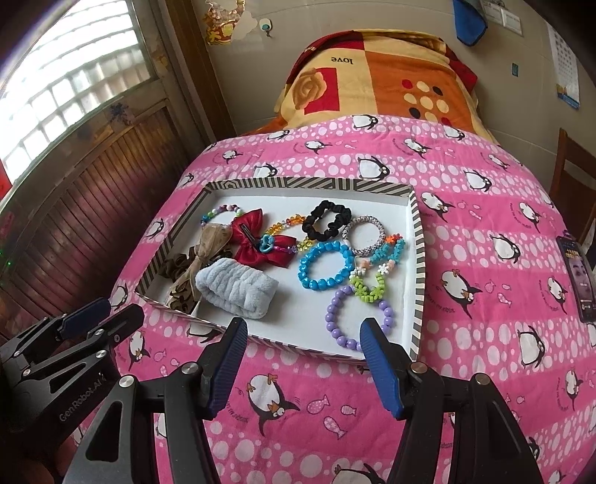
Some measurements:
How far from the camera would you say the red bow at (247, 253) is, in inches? 10.8 in
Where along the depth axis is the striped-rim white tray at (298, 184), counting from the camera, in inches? 12.6 in
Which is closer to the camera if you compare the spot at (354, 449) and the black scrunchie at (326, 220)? the spot at (354, 449)
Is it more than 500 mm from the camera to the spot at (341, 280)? no
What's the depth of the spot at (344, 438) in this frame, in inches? 6.0 in
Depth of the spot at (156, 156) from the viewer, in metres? 0.491 m
